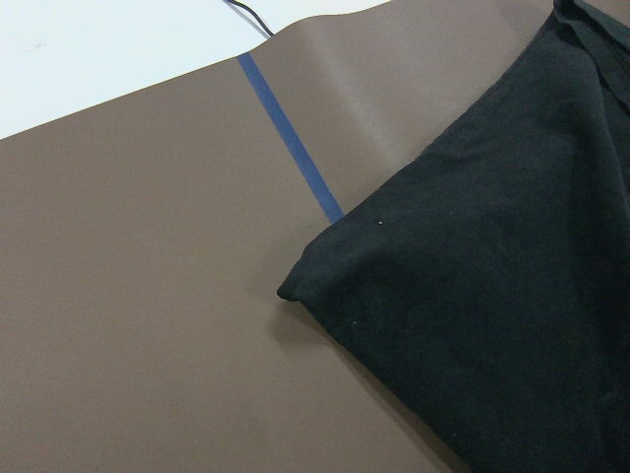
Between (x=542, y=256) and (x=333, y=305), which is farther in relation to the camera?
(x=542, y=256)

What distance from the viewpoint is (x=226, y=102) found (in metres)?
0.314

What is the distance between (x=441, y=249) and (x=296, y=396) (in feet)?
0.378

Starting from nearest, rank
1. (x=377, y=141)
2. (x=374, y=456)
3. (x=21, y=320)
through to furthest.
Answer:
1. (x=374, y=456)
2. (x=21, y=320)
3. (x=377, y=141)

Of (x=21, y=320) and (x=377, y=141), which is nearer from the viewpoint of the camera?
(x=21, y=320)

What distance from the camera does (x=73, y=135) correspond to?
0.300 metres

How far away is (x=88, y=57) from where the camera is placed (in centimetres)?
45.3

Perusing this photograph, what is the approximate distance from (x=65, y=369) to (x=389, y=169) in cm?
22.3

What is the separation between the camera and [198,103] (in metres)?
0.313

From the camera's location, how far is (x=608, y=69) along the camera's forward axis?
327 millimetres

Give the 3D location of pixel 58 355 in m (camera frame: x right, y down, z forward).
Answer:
(-0.139, 0.063, 0.248)

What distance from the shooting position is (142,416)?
0.780 ft

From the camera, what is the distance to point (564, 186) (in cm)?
28.8

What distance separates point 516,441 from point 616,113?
0.765ft

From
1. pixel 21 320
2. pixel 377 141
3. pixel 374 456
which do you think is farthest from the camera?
pixel 377 141

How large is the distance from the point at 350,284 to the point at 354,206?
6.1cm

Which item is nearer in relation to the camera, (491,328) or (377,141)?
(491,328)

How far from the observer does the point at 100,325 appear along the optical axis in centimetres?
25.5

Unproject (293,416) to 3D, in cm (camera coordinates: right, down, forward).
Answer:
(-1.1, 9.3, 24.0)

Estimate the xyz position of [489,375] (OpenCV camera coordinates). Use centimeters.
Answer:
(9.4, 7.4, 24.7)

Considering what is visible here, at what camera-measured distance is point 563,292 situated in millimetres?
264

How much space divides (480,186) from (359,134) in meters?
0.086

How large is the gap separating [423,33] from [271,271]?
0.218m
